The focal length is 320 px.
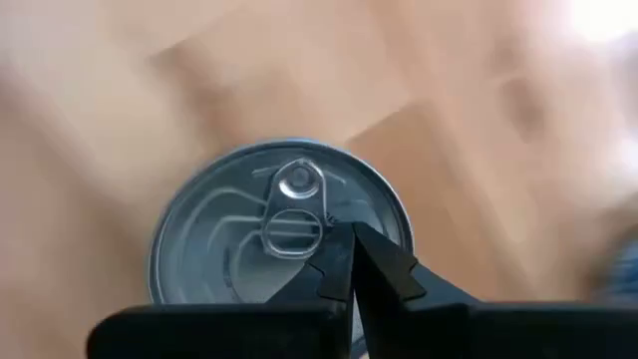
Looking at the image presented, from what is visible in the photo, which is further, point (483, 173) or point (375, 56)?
point (483, 173)

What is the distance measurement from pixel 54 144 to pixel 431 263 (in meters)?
0.156

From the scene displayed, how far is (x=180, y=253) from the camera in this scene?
0.110 m

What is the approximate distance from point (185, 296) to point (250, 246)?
2.9 centimetres

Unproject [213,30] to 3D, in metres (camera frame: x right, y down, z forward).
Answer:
(-0.039, -0.053, 0.113)

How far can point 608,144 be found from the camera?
0.158m

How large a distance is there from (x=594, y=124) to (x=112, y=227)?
215mm

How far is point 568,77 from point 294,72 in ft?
0.409

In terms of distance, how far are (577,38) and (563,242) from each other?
0.322 feet

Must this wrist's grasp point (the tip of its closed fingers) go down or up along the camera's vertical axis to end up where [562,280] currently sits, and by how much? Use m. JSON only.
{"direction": "down", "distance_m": 0.034}

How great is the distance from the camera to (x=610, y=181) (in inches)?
6.40

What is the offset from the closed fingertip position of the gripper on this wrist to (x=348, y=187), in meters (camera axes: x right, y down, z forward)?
(-0.002, -0.016, 0.009)

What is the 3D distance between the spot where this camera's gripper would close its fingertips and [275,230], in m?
0.029

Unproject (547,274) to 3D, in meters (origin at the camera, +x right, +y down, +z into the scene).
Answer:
(0.115, 0.049, 0.166)

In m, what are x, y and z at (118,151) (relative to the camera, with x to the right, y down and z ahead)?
(-0.074, -0.010, 0.114)

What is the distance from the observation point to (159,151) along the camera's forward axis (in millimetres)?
117

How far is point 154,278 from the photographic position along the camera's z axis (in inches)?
4.42

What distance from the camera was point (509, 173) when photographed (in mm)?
149

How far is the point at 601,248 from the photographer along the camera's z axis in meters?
0.170

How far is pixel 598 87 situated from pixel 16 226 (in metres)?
0.246

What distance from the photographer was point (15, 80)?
0.104m

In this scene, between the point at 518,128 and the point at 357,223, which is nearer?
the point at 357,223

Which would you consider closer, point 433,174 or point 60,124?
point 60,124

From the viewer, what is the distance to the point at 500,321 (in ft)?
0.114

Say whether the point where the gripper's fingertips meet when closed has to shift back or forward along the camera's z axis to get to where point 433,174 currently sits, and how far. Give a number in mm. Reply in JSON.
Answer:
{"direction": "forward", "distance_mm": 32}
